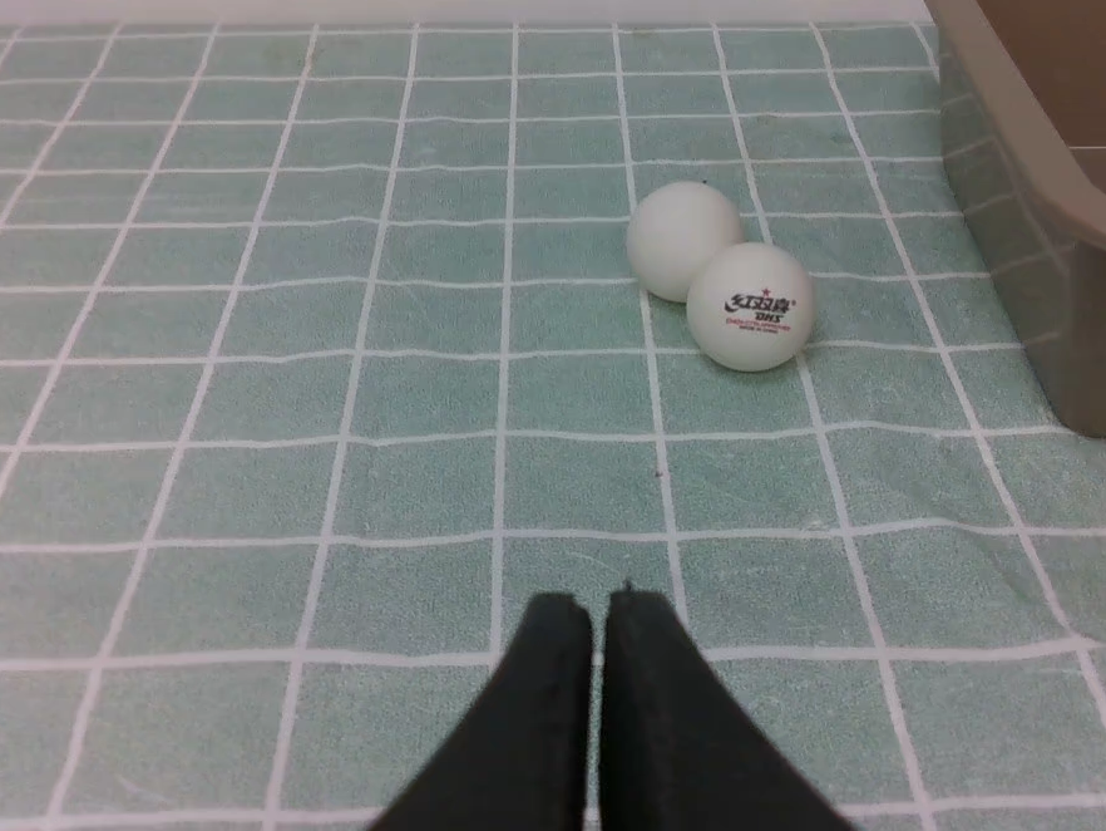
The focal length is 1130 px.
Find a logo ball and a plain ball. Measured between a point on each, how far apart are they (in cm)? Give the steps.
Logo ball: at (750, 306), depth ≈ 33.9 cm
Plain ball: at (682, 239), depth ≈ 36.9 cm
Offset across the image ≈ 3.0 cm
Depth offset = 36.9 − 33.9 = 3.0 cm
Total distance = √(offset across the image² + depth offset²) = √(3.0² + 3.0²) = 4.2 cm
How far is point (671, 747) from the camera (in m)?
0.084
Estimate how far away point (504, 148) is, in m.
0.462
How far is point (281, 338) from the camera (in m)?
0.367
